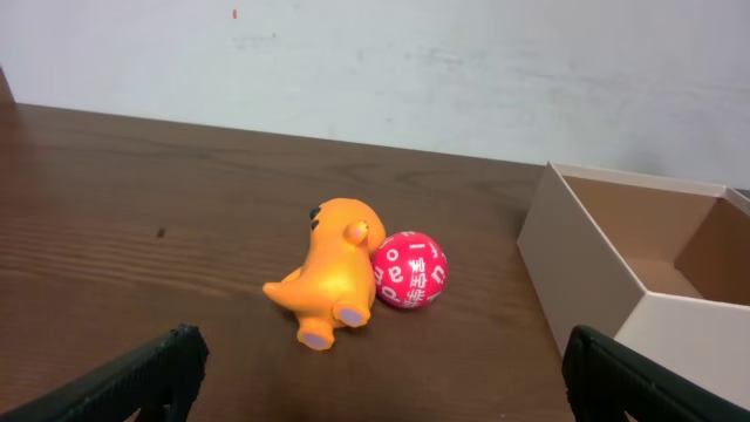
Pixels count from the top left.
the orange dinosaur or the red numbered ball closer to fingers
Looks like the orange dinosaur.
